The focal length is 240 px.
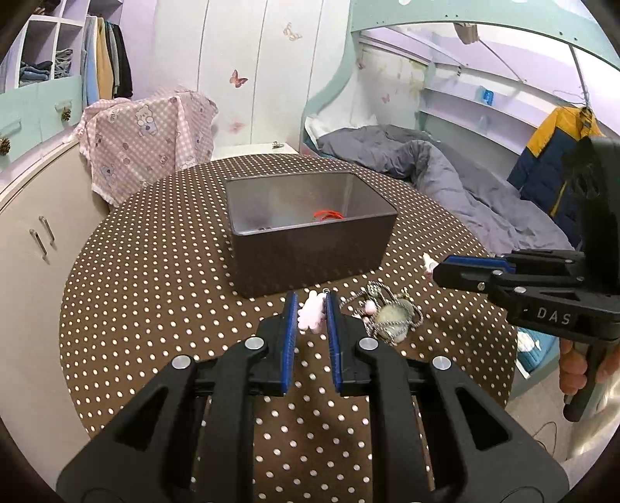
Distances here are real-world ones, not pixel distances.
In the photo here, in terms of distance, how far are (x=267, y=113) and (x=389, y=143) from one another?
0.849m

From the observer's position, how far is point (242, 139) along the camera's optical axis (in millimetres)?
1539

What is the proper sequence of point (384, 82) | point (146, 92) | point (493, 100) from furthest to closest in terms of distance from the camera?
point (384, 82) > point (493, 100) > point (146, 92)

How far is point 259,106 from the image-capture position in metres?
1.442

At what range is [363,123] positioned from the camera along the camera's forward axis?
176.3cm

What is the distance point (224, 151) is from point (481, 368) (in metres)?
1.597

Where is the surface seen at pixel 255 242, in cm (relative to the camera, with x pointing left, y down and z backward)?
(3.7, 0.1, -15.9)

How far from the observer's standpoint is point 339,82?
1.471m

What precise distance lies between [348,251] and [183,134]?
2.825 ft

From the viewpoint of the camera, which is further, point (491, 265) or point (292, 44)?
point (292, 44)

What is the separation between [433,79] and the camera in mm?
1585

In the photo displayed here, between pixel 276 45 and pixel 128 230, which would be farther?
pixel 276 45

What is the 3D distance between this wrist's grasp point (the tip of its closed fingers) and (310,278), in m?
0.071

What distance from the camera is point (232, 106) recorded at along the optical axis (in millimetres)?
1366

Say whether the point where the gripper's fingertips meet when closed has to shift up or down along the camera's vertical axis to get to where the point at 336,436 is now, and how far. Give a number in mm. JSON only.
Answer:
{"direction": "down", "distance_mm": 85}

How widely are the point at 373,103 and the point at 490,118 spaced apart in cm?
95.3

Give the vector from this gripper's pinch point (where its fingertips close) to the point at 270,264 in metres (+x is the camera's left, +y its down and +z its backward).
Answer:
(0.030, -0.017, -0.045)

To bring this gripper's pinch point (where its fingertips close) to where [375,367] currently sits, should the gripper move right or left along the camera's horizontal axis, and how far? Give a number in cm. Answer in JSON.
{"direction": "right", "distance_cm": 2.1}

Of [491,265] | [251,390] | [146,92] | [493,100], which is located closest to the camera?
[251,390]

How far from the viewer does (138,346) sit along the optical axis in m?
0.135

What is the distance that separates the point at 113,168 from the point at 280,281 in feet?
3.296

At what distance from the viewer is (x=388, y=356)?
0.070 metres

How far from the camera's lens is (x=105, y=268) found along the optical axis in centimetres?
18.5

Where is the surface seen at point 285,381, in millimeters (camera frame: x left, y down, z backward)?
(8, 45, -66)

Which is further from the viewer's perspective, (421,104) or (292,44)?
(421,104)

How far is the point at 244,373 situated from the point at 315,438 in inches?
3.67

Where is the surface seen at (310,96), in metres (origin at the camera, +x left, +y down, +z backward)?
(0.006, -1.033, -1.508)
